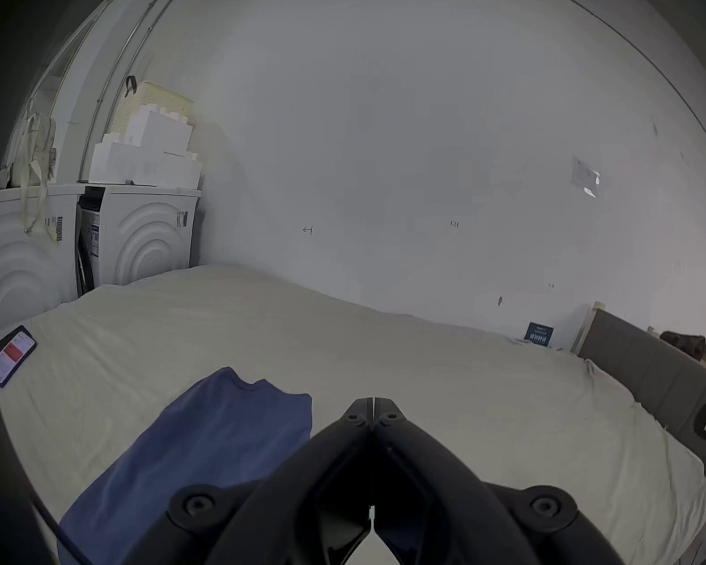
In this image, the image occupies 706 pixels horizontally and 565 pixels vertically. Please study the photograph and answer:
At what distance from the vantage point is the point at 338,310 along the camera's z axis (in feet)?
3.225

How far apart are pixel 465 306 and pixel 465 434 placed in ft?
2.560

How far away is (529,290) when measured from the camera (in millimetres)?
1050

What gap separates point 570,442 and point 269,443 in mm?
679

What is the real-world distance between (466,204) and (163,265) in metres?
1.399

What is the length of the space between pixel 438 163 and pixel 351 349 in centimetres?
87.3

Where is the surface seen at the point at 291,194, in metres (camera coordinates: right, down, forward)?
(-0.291, -0.416, 1.133)

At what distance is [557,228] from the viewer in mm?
964

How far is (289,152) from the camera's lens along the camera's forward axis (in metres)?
1.095

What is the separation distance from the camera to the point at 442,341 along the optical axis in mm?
875

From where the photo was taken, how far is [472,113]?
927 mm

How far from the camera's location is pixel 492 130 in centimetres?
92.8

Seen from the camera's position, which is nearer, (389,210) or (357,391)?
(357,391)

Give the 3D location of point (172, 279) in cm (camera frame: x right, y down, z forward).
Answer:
(-66.4, -1.5, 78.3)

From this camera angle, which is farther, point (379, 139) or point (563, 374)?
point (379, 139)

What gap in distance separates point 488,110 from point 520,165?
31.0cm

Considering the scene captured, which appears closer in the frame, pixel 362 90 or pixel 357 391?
pixel 357 391

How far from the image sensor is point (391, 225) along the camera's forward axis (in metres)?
1.095

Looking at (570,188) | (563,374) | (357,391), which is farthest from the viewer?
(570,188)

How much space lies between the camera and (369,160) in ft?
3.454

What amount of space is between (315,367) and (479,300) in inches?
34.54

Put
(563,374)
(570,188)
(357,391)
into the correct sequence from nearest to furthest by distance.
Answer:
(357,391), (563,374), (570,188)

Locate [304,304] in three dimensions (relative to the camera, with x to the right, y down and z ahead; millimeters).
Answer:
(-181, 82, 940)
